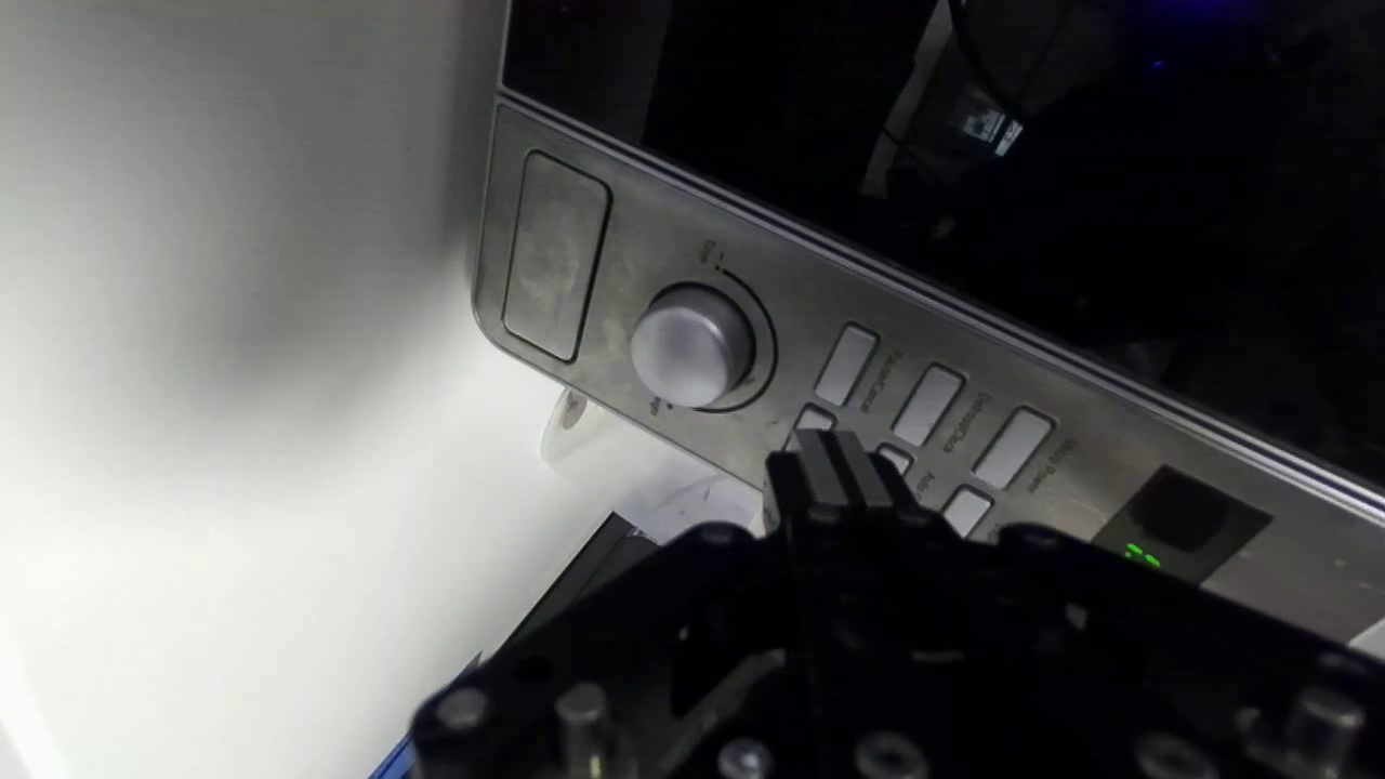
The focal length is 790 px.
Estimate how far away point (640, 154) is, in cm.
19.9
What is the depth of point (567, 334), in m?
0.238
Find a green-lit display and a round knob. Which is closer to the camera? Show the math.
Green-lit display: pixel (1182, 524), depth ~ 17.8 cm
Round knob: pixel (690, 347), depth ~ 20.7 cm
Compare the depths: 17.8 < 20.7
Answer: green-lit display
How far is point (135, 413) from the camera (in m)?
0.183
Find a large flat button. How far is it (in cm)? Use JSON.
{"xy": [555, 259], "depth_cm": 22.6}
